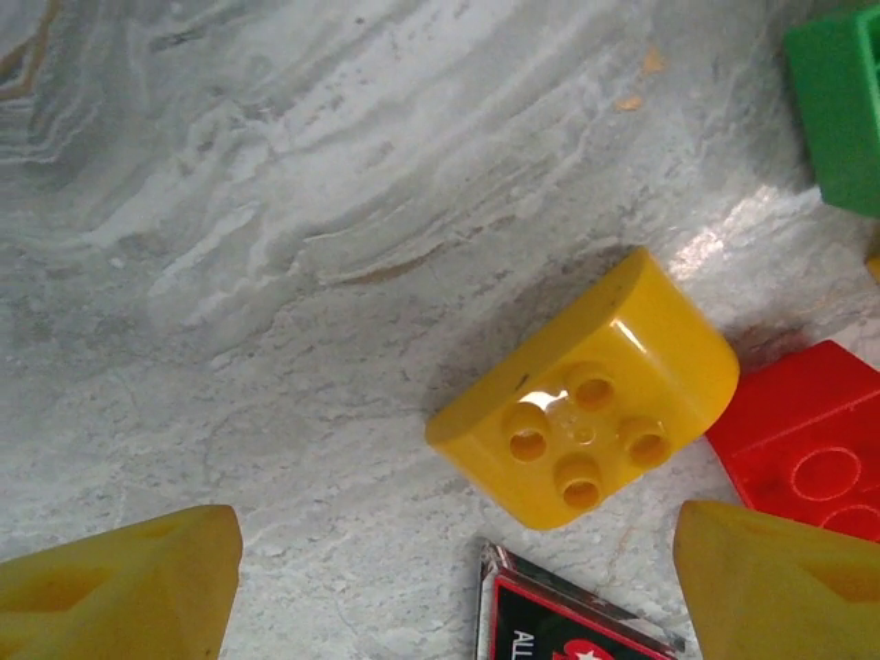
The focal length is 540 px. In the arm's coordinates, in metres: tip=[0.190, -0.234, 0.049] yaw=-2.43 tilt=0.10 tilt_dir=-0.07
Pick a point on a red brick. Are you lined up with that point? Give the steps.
Red brick: at (811, 446)
Spot straight below the gripper: (461, 461)
Error right in the image ≈ 0.066 m
Error up in the image ≈ 0.009 m
Image right, in the arm's axes = (cos(yaw), sin(yaw)) = (cos(-2.43), sin(-2.43)) = (-0.757, -0.653)
Image up, in the arm's axes = (-sin(yaw), cos(yaw)) = (0.653, -0.757)
Move = error right × image right + error up × image up = 0.066 × (-0.757, -0.653) + 0.009 × (0.653, -0.757) = (-0.044, -0.050) m
Goal = tip + move = (0.190, -0.234) + (-0.044, -0.050) = (0.146, -0.284) m
Length of the move = √((-0.044)² + (-0.050)²) = 0.067 m
Lined up (within 0.02 m)? 0.067 ≥ 0.02, so no
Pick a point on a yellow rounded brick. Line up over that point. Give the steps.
Yellow rounded brick: at (585, 414)
Spot straight below the gripper: (461, 461)
Error right in the image ≈ 0.024 m
Error up in the image ≈ 0.014 m
Image right, in the arm's axes = (cos(yaw), sin(yaw)) = (cos(-2.43), sin(-2.43)) = (-0.757, -0.653)
Image up, in the arm's axes = (-sin(yaw), cos(yaw)) = (0.653, -0.757)
Move = error right × image right + error up × image up = 0.024 × (-0.757, -0.653) + 0.014 × (0.653, -0.757) = (-0.009, -0.026) m
Goal = tip + move = (0.190, -0.234) + (-0.009, -0.026) = (0.181, -0.260) m
Length of the move = √((-0.009)² + (-0.026)²) = 0.028 m
Lined up to begin with (within 0.02 m)? 0.028 ≥ 0.02, so no
